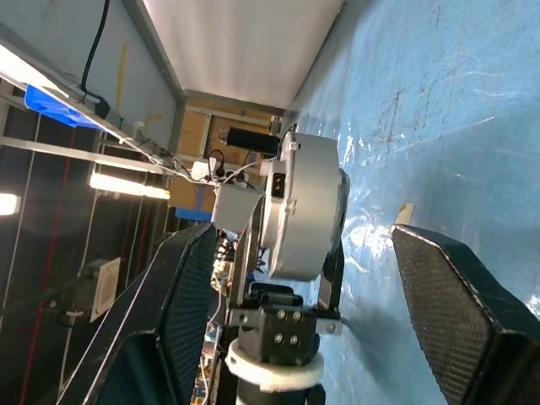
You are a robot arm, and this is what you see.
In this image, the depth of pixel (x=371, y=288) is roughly 26.4 cm.
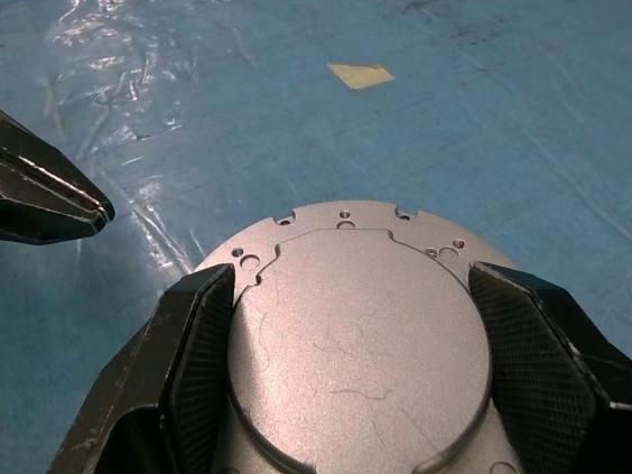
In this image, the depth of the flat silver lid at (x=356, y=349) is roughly 8.6 cm.
